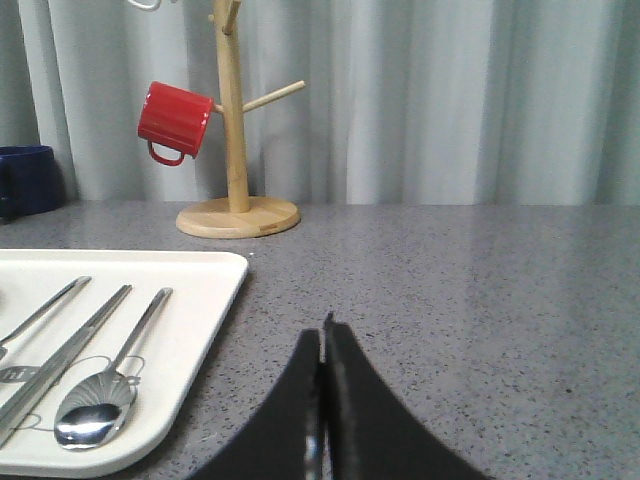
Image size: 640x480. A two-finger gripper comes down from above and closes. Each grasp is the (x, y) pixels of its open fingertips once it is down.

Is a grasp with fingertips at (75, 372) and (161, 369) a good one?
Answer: Yes

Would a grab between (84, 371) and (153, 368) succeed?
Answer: Yes

